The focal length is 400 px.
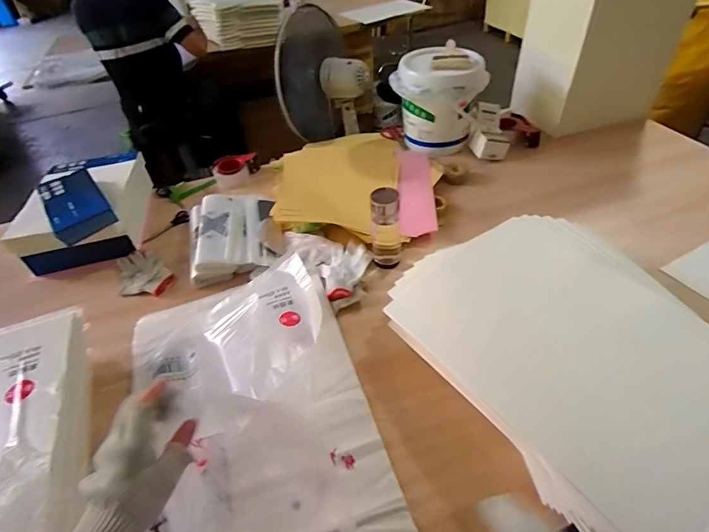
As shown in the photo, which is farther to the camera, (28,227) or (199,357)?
(28,227)

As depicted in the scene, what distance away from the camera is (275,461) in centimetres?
64.2

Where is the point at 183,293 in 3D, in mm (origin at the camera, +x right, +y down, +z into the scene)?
(-394, 62, 932)

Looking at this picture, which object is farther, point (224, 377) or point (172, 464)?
point (224, 377)

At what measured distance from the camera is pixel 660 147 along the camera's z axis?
1216 mm

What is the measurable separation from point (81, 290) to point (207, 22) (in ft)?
5.59

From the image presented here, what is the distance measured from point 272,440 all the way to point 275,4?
7.330 feet

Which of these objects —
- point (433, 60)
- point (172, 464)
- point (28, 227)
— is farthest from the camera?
point (433, 60)

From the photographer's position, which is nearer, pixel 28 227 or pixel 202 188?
pixel 28 227

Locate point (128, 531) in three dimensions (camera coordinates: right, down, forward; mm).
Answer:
(-192, 226, 344)

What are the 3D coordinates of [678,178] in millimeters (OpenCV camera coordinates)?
(886, -239, 1102)

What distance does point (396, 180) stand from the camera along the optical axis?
1178mm

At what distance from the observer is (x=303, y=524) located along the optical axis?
585 mm

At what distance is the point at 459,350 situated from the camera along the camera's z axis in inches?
28.73

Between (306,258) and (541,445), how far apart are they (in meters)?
0.61

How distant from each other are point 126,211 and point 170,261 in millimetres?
209

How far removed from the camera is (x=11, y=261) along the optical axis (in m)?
1.00

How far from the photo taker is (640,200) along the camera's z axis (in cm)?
105.5

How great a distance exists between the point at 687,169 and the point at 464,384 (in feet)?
3.22

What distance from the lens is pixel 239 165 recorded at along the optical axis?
125.3cm

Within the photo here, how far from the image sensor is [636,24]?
3.637ft

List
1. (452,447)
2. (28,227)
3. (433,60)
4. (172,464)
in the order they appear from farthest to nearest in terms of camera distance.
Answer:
1. (433,60)
2. (28,227)
3. (452,447)
4. (172,464)

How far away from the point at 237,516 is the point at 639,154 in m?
1.37
